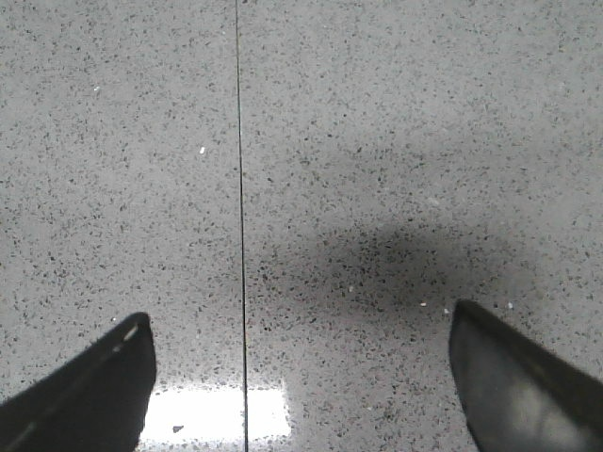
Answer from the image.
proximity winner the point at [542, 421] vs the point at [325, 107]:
the point at [542, 421]
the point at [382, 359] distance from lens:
28 cm
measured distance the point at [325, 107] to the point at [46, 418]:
27 cm
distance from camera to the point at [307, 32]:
33 cm
